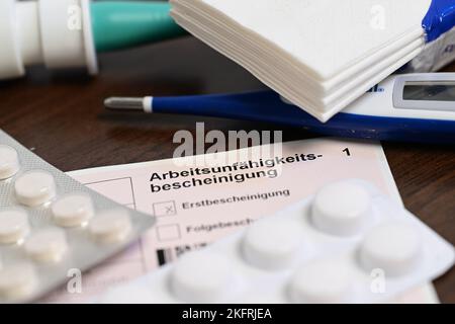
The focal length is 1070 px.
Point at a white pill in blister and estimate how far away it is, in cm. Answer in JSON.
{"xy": [321, 282], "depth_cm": 21.7}
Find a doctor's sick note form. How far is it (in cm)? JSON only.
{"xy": [219, 199], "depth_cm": 24.7}
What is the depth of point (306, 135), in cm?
26.6
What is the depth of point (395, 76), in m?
0.264
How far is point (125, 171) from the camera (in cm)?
25.8
